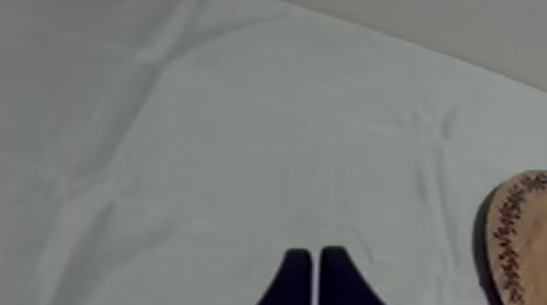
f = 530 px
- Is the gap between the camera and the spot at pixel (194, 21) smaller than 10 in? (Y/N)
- N
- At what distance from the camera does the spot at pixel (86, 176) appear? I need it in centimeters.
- Roughly 37.1 cm
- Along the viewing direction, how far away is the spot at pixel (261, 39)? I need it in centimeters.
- Roughly 57.6 cm
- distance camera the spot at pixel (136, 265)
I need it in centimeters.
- Roughly 32.5 cm
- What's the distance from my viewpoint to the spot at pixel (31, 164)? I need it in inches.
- Roughly 14.4 in
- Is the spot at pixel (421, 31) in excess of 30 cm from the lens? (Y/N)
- Y
